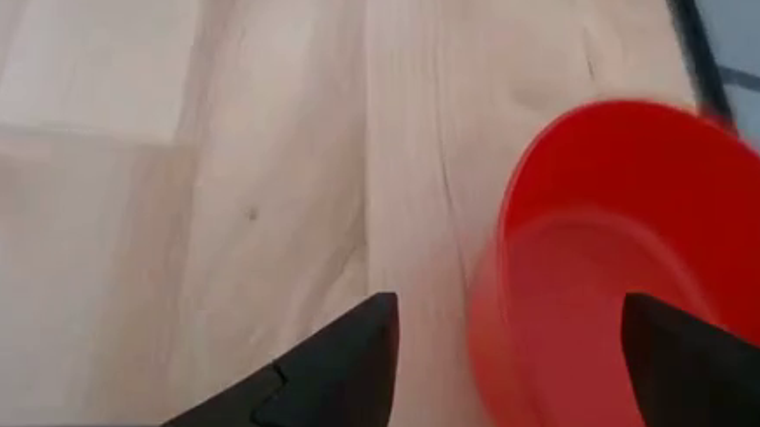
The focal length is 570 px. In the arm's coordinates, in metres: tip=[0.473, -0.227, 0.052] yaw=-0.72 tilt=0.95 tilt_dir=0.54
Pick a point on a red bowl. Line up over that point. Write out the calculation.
Red bowl: pixel (651, 210)
Spot straight below the gripper: (427, 385)
Error right in the picture ≈ 0.071 m
Error up in the picture ≈ 0.062 m
Picture right, in the arm's axes = (cos(yaw), sin(yaw)) = (cos(-0.72), sin(-0.72)) = (0.752, -0.659)
Picture up, in the arm's axes = (-sin(yaw), cos(yaw)) = (0.659, 0.752)
Move = error right · picture right + error up · picture up = 0.071 · (0.752, -0.659) + 0.062 · (0.659, 0.752) = (0.094, 0.000) m
New position = tip + move = (0.473, -0.227) + (0.094, 0.000) = (0.567, -0.227) m
Distance to move = √(0.094² + 0.000²) = 0.094 m
Lined up before moving (within 0.02 m)? 0.094 ≥ 0.02, so no
